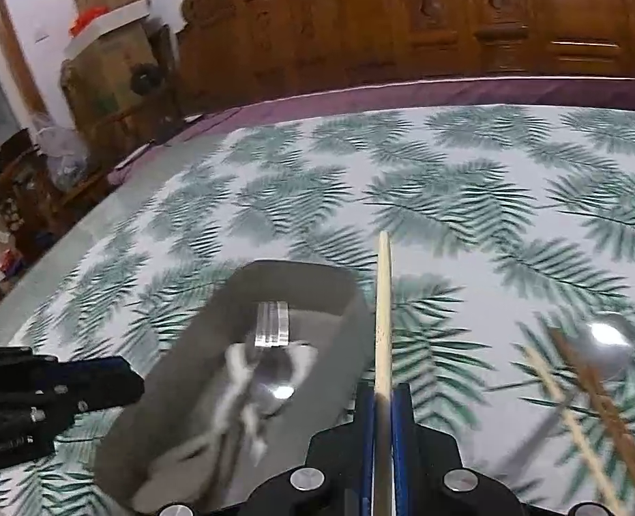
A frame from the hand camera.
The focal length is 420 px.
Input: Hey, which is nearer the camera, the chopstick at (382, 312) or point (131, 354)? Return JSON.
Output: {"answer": "chopstick at (382, 312)"}
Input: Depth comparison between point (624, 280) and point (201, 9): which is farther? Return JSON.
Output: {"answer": "point (201, 9)"}
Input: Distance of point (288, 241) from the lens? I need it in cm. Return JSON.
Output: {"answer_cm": 45.3}
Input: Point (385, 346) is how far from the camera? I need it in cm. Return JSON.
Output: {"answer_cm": 13.8}
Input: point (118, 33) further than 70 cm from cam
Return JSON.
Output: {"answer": true}
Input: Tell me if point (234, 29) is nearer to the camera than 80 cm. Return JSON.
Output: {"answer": false}
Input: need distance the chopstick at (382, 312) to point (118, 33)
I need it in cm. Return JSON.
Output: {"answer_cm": 218.8}
